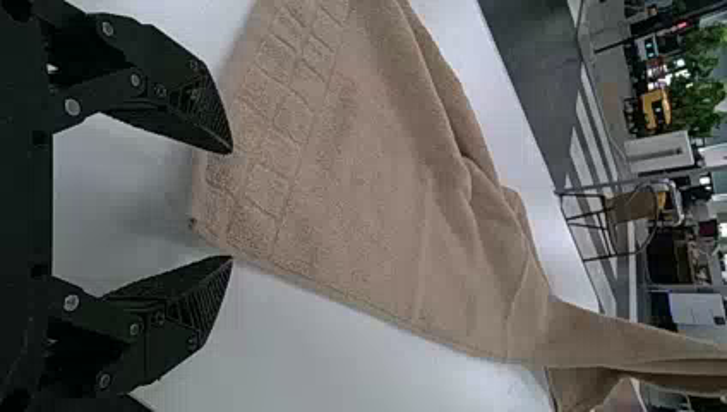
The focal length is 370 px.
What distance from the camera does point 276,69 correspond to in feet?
0.837

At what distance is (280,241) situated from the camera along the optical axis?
0.238m

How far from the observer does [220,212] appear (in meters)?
0.211

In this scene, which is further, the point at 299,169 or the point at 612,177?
the point at 612,177

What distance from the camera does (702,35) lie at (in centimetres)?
811.9

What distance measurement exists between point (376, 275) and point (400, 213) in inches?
2.49

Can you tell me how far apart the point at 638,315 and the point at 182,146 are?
7.723 meters

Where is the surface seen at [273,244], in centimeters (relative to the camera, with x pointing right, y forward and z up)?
(-5.7, 23.5, -2.5)

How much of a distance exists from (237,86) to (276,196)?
2.87 inches

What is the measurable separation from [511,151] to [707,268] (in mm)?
9362

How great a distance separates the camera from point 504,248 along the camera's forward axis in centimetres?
46.6

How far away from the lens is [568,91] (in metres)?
4.612

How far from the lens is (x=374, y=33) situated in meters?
0.343

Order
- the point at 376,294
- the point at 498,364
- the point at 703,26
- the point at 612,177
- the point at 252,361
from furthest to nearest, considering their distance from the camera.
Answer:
the point at 703,26
the point at 612,177
the point at 498,364
the point at 376,294
the point at 252,361

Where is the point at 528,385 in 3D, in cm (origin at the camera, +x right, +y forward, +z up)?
(21.8, 48.6, -23.9)

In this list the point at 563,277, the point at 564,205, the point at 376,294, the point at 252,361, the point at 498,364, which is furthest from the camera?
the point at 564,205

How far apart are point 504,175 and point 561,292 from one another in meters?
0.274

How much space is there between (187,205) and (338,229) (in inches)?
4.31

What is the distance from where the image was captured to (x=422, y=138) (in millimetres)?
378

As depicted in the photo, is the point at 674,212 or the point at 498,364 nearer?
the point at 498,364

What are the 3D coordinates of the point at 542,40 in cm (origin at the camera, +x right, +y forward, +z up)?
(199.9, 411.5, 183.3)

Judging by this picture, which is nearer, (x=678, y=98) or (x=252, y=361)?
(x=252, y=361)

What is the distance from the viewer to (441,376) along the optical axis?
0.345 meters
